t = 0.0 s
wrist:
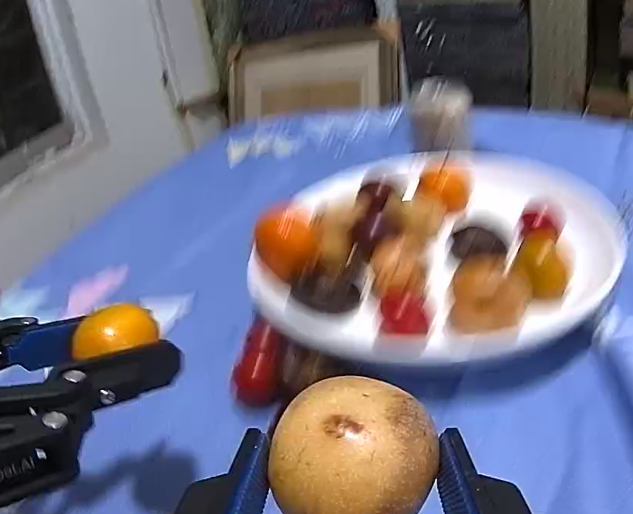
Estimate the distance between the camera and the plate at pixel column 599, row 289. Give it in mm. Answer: 233 millimetres
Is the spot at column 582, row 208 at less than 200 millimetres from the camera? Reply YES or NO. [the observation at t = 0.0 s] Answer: NO
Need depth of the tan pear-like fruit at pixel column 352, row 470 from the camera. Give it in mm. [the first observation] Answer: 96 millimetres
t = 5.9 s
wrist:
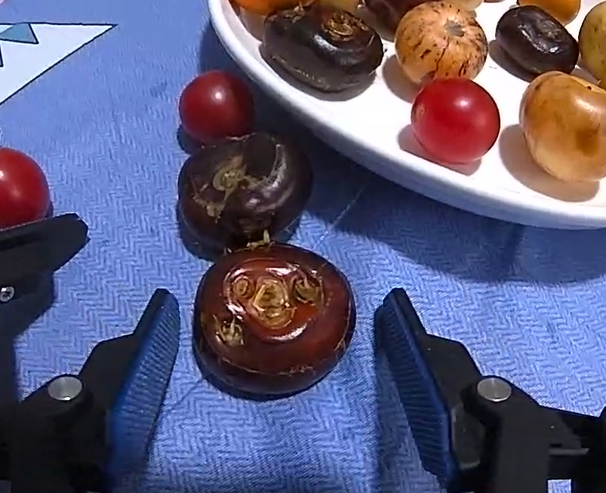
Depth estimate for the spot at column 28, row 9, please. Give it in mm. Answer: 226 millimetres
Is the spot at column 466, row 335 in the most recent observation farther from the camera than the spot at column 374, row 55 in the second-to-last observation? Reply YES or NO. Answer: NO
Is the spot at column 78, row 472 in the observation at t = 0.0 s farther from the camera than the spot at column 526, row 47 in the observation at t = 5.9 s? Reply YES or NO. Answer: NO
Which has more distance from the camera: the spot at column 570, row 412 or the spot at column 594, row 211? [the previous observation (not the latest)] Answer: The spot at column 594, row 211
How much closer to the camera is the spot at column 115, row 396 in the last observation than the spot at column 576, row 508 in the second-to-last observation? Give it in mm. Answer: 83 millimetres
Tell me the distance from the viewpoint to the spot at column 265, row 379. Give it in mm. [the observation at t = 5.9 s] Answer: 110 millimetres
